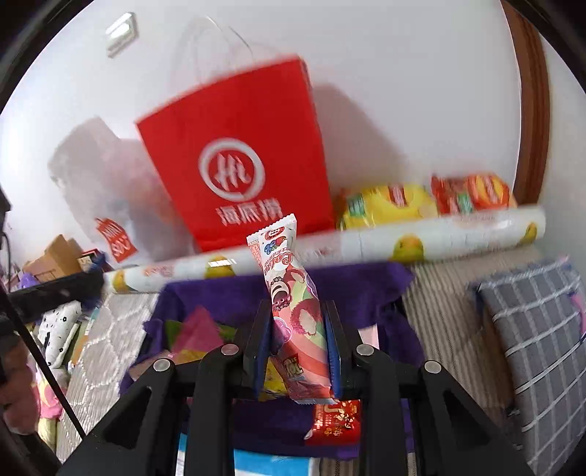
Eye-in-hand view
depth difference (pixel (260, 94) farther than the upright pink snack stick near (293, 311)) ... 0.092 metres
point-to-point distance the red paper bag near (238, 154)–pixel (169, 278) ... 0.212 metres
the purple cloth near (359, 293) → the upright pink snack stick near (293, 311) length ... 0.164 metres
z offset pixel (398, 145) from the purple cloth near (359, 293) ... 0.087 metres
